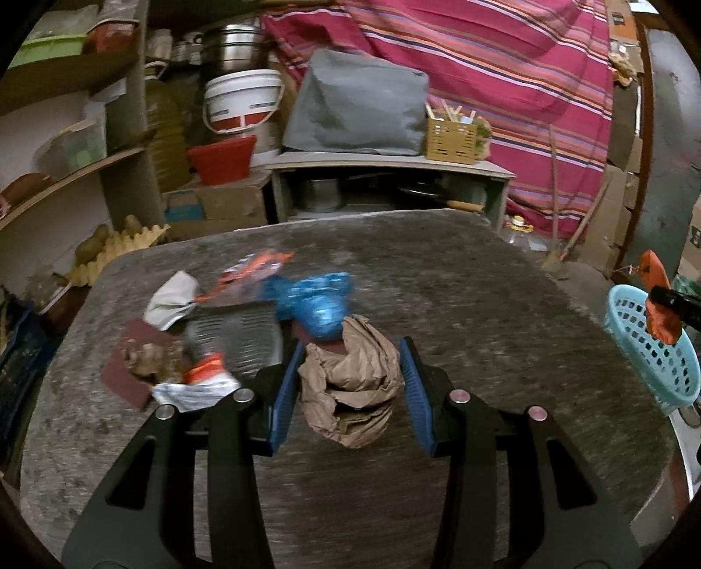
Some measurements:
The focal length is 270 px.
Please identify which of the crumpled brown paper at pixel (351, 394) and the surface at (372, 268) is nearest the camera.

The crumpled brown paper at pixel (351, 394), it seems.

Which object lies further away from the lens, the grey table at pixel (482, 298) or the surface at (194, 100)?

The surface at (194, 100) sits farther back.

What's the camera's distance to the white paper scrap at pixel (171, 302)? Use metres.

0.254 metres, roughly.

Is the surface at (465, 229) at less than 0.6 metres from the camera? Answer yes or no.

Yes.

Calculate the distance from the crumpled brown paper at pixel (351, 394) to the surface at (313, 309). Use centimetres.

I'd say 12.5 centimetres.

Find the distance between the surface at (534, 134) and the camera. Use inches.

37.3 inches, roughly.

